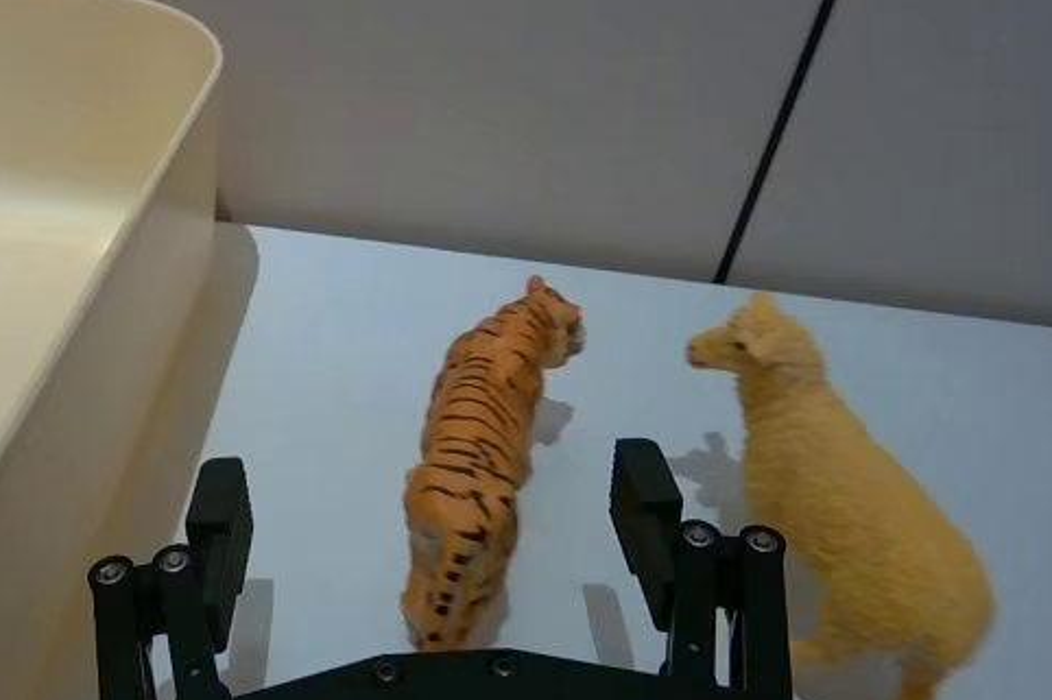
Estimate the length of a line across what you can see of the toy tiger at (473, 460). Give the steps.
Real size ≈ 2.5 cm
Endpoints: (422, 445), (526, 477)
Apparent size = √((526 − 422)² + (477 − 445)²) = 109 px
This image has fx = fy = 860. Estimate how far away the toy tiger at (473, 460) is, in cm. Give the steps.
Distance = focal length × real size / apparent size = 860 × 2.5 / 109 = 19.7 cm
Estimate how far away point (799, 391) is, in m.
0.202
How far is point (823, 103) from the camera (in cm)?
31.0
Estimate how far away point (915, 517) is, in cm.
16.9
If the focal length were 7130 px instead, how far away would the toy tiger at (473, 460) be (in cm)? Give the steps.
Distance = focal length × real size / apparent size = 7130 × 2.5 / 109 = 163.5 cm
